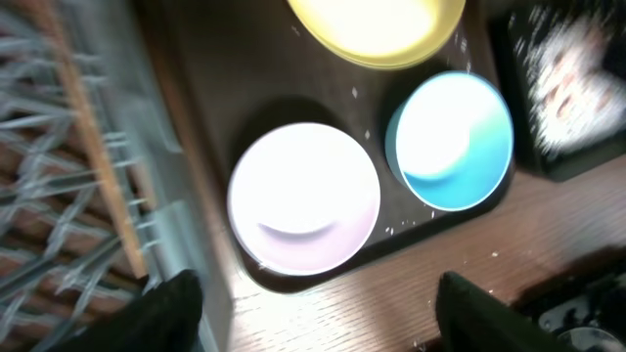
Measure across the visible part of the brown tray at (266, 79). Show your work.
Real size ≈ 29.6 cm
Edge pixels: (206, 155), (487, 40)
Size in the image = √((487 - 206)² + (155 - 40)²) = 304 px
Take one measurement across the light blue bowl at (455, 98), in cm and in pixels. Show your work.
Real size ≈ 11.7 cm
Edge pixels: (408, 187), (500, 94)
Size in the image = √((500 - 408)² + (187 - 94)²) = 131 px
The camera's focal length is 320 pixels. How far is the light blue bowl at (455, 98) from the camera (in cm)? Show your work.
Distance = focal length × real size / size in the image = 320 × 11.7 / 131 = 28.6 cm
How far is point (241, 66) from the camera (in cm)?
27.1
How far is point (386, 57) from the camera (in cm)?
29.8
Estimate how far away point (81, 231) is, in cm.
25.0
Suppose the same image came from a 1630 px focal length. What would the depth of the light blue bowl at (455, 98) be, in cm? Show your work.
Distance = focal length × real size / size in the image = 1630 × 11.7 / 131 = 145.6 cm
